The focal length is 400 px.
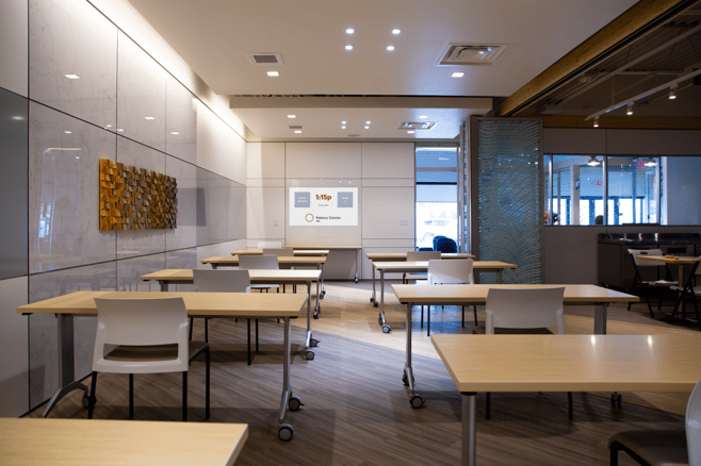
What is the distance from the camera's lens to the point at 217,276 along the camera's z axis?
3.21 metres

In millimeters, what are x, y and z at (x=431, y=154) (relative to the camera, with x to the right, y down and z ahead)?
(2122, -2039, 10471)

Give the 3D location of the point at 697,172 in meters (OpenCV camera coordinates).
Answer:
(6.82, -1.19, 7.92)

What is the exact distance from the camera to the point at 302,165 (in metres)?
9.48

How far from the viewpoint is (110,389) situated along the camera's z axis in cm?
306

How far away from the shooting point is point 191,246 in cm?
574

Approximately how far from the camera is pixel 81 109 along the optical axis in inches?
129

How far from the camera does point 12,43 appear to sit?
8.47ft

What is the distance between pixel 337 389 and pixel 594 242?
6.93 m

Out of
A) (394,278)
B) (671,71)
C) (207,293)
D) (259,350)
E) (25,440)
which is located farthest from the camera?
(394,278)

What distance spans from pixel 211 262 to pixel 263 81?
8.75 feet

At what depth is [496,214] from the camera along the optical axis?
724 centimetres

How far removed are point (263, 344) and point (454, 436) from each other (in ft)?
8.21

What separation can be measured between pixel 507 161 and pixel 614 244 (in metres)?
2.48

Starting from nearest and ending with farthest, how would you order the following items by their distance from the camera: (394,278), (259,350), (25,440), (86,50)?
(25,440)
(86,50)
(259,350)
(394,278)

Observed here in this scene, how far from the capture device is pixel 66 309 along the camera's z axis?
2284 millimetres

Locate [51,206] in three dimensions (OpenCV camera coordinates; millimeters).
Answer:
(-2177, -191, 2935)

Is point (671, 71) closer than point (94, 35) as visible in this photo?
No

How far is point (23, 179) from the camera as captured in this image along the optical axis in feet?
8.72

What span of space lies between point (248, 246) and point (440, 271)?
20.9 feet

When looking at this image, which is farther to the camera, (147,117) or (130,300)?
(147,117)

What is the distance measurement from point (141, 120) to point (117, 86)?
1.55 feet

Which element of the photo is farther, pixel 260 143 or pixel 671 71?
pixel 260 143
